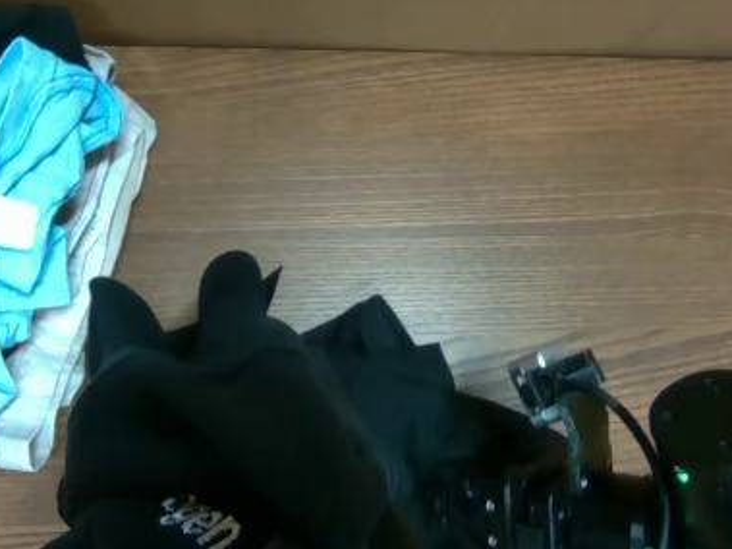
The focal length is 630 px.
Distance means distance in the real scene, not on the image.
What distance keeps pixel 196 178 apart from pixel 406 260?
0.183 metres

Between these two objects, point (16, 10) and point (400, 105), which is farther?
point (400, 105)

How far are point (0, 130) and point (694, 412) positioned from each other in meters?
0.386

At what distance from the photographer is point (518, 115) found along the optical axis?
564 millimetres

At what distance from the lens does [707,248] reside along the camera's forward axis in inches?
21.92

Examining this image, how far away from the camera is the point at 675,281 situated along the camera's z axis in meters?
0.544

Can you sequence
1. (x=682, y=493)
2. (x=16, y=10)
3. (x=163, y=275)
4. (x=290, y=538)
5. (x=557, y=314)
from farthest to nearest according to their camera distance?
(x=557, y=314)
(x=163, y=275)
(x=16, y=10)
(x=682, y=493)
(x=290, y=538)

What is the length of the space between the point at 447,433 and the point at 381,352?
0.247ft

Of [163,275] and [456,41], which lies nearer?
[163,275]

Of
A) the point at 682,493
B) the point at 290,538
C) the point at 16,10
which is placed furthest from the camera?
the point at 16,10

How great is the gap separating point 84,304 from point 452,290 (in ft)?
0.914

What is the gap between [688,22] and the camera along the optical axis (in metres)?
0.543

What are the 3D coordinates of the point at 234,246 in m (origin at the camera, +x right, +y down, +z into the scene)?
(-0.105, -0.022, 0.497)

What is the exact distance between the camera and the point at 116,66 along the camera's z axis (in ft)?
1.706

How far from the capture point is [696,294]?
0.544 m

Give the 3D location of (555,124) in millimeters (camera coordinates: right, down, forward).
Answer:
(169, -134, 566)

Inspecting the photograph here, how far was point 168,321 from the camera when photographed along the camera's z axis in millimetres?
472

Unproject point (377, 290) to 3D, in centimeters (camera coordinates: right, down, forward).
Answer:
(0.9, 1.3, 50.3)

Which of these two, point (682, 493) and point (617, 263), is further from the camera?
point (617, 263)

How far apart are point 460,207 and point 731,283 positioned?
0.811 ft

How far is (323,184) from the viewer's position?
20.45 inches

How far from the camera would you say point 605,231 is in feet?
1.793

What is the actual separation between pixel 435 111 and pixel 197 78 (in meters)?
0.205
